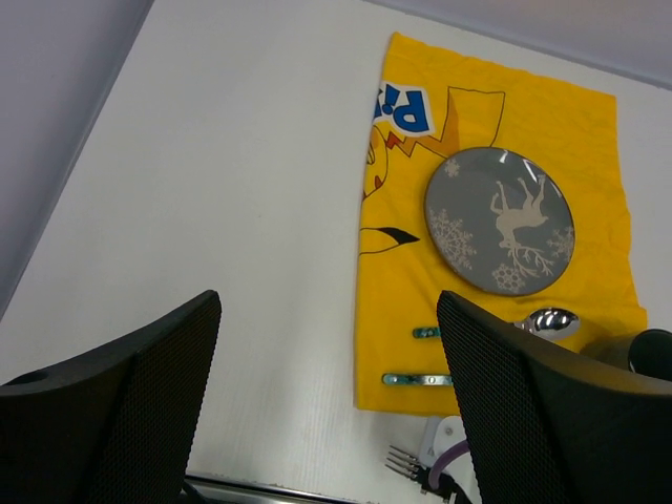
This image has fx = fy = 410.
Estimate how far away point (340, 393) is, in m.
0.458
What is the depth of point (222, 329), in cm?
46.1
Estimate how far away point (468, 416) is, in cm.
12.2
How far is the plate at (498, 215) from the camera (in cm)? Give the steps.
True span ≈ 21.1 cm
Edges: (451, 156), (548, 285)
Span in the image = sqrt((548 - 451)^2 + (285 - 156)^2) = 161 px
Depth = focal length * true span / span in the image = 410 * 21.1 / 161 = 53.7 cm
